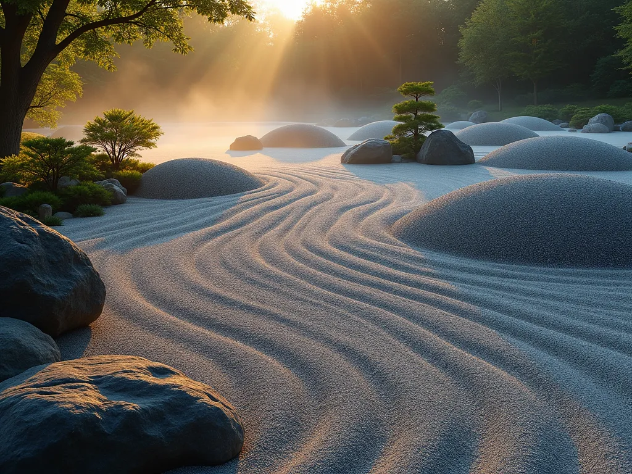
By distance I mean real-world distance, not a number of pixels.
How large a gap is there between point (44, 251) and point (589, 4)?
43.5 m

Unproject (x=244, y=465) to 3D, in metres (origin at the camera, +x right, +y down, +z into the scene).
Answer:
(-0.29, 0.93, 2.02)

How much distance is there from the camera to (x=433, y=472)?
1.93 m

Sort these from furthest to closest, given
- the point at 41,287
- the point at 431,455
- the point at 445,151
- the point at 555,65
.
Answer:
1. the point at 555,65
2. the point at 445,151
3. the point at 41,287
4. the point at 431,455

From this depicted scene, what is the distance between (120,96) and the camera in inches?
1911

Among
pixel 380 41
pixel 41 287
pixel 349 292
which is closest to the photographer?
pixel 41 287

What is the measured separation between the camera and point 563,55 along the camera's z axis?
36875 mm

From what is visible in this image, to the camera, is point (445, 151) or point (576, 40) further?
point (576, 40)

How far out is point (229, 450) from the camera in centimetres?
203

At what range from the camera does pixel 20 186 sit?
7.44m

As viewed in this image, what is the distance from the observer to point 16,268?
9.13ft

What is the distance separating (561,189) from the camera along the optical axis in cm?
509

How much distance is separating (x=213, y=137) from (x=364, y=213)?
57.2 feet

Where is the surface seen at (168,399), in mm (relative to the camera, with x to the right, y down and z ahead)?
(-591, 650, 1970)

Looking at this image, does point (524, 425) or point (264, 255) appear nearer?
point (524, 425)

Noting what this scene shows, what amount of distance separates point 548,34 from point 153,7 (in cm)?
3392

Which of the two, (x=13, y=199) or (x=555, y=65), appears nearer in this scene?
(x=13, y=199)

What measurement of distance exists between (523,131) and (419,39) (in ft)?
113

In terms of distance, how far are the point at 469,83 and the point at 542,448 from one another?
43783mm

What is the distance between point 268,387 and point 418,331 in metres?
1.09

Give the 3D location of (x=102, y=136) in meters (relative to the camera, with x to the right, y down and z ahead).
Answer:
(-3.96, -1.87, 9.12)

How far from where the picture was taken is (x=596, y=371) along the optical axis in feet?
8.68

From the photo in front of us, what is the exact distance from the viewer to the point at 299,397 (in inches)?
97.7
